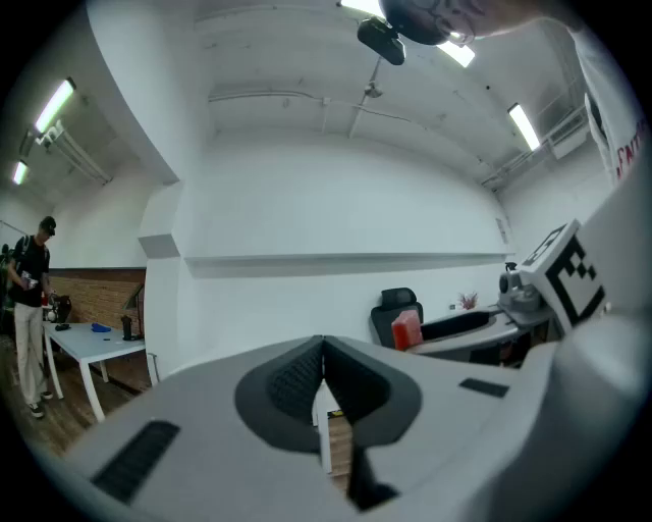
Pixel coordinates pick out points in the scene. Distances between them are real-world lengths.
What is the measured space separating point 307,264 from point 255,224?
1.745ft

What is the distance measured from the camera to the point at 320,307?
1.228m

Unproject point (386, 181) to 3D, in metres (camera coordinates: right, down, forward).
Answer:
(0.663, -0.860, 1.497)

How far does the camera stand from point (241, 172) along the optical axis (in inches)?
47.83

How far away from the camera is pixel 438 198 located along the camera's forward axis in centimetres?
162.9

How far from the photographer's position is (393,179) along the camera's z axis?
1.527m

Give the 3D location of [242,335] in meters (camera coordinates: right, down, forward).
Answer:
(-0.654, 0.595, 1.063)

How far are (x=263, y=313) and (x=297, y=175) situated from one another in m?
1.244

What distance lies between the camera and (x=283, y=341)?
43.83 inches

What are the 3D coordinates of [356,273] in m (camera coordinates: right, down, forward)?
(0.272, 0.114, 1.350)

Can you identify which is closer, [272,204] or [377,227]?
[272,204]

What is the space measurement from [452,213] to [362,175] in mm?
1322

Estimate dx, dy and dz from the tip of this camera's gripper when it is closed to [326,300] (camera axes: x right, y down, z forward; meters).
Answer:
(0.000, 0.273, 1.140)

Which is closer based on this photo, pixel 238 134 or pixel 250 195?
pixel 250 195

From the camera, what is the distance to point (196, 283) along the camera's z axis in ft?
3.520

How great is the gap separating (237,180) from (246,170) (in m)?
0.137

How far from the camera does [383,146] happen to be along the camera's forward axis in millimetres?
1668

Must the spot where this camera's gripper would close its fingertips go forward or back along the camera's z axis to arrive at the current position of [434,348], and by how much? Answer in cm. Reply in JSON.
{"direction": "back", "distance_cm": 2.3}

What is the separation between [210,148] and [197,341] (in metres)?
1.926

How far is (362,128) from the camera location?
1.525 meters

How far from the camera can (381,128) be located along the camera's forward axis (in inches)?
59.55

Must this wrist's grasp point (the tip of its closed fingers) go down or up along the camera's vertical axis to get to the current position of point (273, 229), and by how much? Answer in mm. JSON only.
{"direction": "up", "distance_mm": 296}

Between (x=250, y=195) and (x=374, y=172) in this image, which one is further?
(x=374, y=172)

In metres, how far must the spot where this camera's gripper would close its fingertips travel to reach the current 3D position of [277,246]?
1.091

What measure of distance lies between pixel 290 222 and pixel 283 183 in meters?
0.413
